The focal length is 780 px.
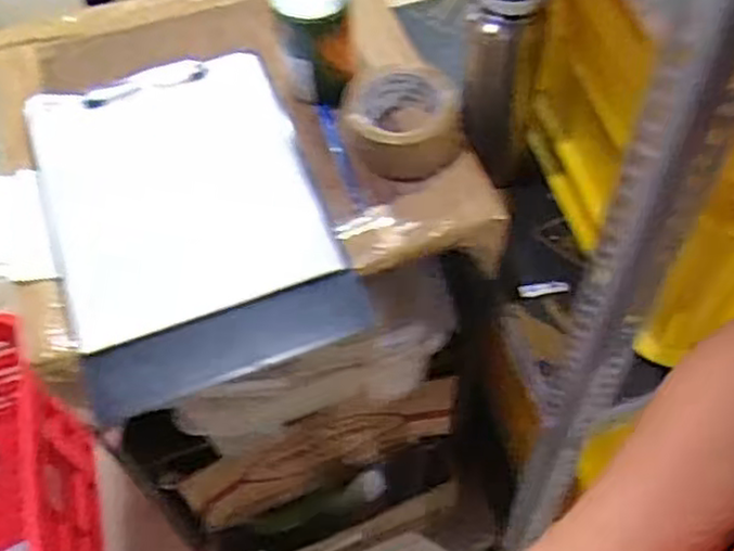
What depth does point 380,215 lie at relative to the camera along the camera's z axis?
28.03 inches

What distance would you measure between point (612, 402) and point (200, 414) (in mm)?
387

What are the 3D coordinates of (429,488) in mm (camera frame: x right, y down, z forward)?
(99, 332, 1216)

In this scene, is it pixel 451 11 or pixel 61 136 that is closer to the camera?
pixel 61 136

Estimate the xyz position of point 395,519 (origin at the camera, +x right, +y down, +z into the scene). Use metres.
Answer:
(0.046, 0.389, 1.252)

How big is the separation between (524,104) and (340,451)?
55.4 centimetres

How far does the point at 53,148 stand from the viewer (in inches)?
31.04

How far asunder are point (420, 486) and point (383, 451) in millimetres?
114

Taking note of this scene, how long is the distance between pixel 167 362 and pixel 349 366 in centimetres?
19.4

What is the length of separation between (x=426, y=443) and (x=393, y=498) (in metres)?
0.12

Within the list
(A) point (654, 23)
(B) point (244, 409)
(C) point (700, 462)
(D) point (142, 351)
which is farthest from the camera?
(B) point (244, 409)

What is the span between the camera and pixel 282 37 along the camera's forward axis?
28.19 inches

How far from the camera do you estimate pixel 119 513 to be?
4.438 ft

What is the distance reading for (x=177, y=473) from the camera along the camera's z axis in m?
0.92

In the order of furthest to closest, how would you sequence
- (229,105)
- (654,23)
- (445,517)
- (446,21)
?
(445,517) > (446,21) > (229,105) > (654,23)

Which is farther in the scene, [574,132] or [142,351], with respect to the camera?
[574,132]

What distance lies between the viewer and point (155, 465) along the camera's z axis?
88.3cm

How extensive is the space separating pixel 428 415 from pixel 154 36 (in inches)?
23.53

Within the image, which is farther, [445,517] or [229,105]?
[445,517]

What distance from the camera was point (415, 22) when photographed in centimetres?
101.8

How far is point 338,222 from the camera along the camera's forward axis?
71.1cm

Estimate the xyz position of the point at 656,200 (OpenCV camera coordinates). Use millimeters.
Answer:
(163, -43, 429)

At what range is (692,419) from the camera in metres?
0.40
